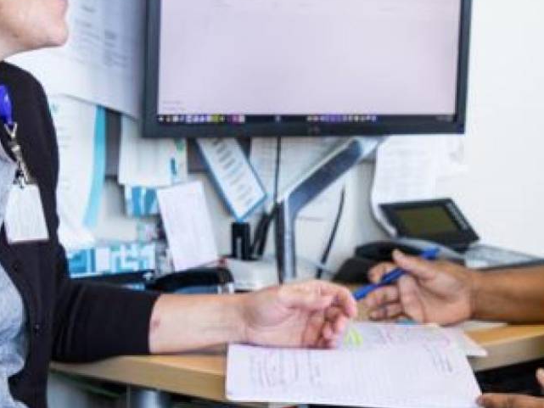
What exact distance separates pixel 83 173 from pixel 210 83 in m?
0.26

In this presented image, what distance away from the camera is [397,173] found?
240 cm

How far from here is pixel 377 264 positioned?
213 cm

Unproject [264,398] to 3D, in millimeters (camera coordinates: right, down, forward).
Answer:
(-8, 222, 1484)

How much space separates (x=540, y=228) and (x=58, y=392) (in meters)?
1.03

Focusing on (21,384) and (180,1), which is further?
(180,1)

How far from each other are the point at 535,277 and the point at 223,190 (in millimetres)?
584

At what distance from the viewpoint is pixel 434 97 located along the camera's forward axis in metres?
2.24

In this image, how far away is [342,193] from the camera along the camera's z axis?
237 centimetres

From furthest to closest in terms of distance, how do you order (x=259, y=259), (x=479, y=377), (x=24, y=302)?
(x=259, y=259) > (x=479, y=377) > (x=24, y=302)

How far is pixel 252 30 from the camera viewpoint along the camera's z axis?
2042 millimetres

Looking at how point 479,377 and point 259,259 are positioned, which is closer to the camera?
point 479,377

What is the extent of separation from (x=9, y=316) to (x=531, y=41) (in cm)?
145

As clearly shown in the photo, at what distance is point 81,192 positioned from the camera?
6.86 ft

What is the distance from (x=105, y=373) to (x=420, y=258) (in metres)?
0.57

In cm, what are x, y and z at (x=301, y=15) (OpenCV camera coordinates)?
(5, -30, 208)

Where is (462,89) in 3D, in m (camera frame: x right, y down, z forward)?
(0.34, -0.20, 2.26)

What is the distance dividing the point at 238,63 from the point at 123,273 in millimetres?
377

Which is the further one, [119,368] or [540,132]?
[540,132]

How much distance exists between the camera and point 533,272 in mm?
1905

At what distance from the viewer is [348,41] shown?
2.14 metres

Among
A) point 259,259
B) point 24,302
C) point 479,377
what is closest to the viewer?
point 24,302

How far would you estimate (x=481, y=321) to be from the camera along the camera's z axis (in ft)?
6.31
